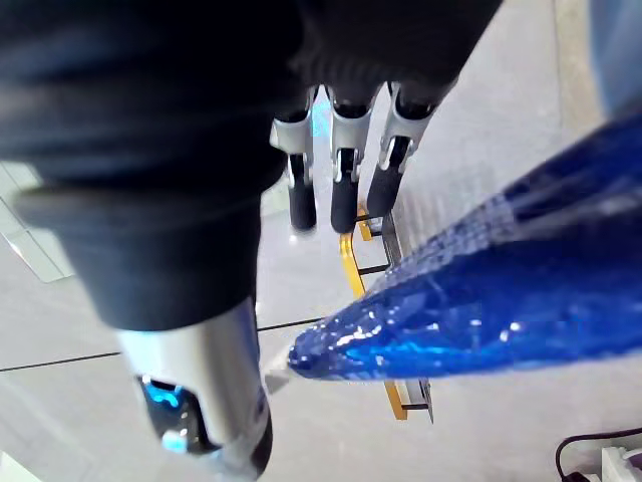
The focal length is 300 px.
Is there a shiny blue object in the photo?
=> Yes, there is.
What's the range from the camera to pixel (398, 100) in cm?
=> Approximately 11.2 cm.
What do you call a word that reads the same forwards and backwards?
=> A palindrome
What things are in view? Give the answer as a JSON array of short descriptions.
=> ["black and silver robot hand", "shiny blue object", "yellow-orange and grey frame-like object", "pale tiled floor", "black cable", "white object in the corner"]
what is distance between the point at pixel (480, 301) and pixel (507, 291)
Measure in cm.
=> Approximately 0.5 cm.
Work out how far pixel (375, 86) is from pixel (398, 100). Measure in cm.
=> Approximately 3.6 cm.
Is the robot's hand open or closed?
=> The hand is open, with its fingers extended.
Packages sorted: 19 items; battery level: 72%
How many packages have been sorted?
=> 19 items have been sorted.
